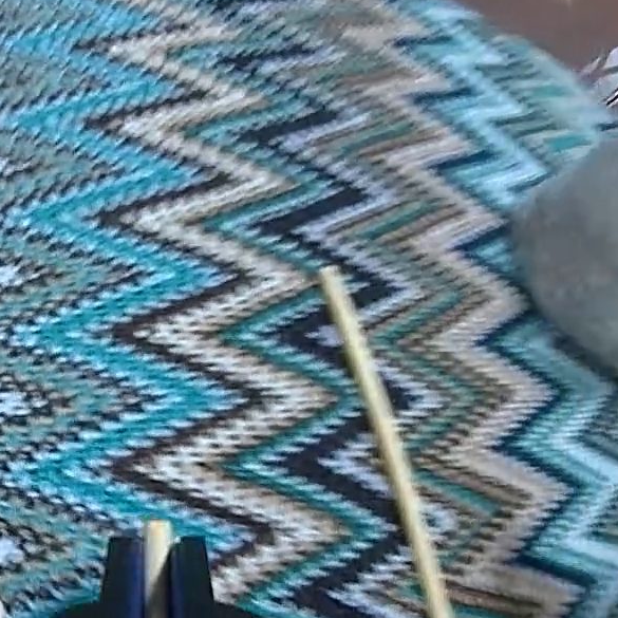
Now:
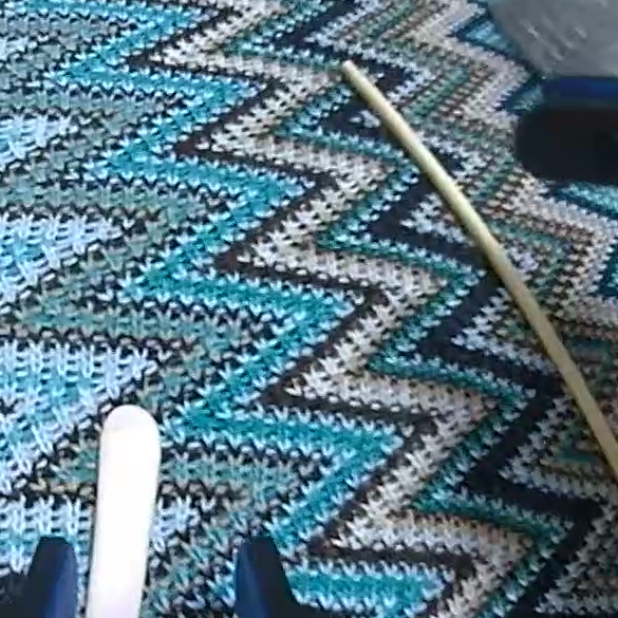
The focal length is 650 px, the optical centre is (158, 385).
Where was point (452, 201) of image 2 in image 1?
[385, 445]
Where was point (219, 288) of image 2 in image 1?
[106, 495]
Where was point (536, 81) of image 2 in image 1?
[532, 315]
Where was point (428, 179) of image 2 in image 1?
[367, 418]
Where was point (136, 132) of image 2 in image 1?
[79, 302]
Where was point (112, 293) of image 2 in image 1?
[0, 473]
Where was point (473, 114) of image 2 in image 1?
[447, 346]
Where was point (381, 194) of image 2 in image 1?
[311, 425]
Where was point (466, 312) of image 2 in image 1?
[357, 566]
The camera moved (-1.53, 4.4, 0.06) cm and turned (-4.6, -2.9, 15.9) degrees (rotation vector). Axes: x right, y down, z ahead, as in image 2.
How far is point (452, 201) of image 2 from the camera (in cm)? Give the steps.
In image 1: (385, 445)
Lens distortion: too large to triangulate
Estimated depth ≈ 19.7 cm
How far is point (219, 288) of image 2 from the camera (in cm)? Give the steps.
In image 1: (106, 495)
Lens distortion: small
With the camera's turn undone = (106, 495) rotated by (4.6, 2.9, -15.9) degrees = (164, 448)
Disparity in y = 448 − 288 = 160 px
Pixels from centre = 448 − 385 = 63 px
Depth = (focal length × move down − pixels from centre × move ahead) / disparity = (650 × 4.4 − 63 × 0.06) / 160 = (2860 − 3.78) / 160 = 2856.22 / 160 = 17.9 cm
